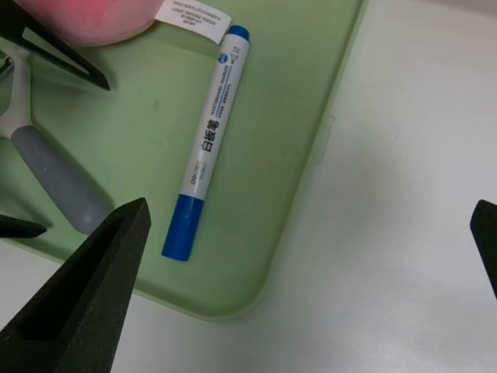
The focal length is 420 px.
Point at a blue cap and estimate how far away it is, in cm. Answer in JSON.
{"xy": [178, 243], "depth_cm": 24.8}
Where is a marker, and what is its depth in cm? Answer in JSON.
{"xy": [235, 39], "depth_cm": 24.8}
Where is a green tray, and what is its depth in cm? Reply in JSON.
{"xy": [123, 128], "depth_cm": 27.1}
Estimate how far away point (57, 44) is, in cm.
22.5
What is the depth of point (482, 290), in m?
0.237
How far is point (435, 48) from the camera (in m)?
0.252
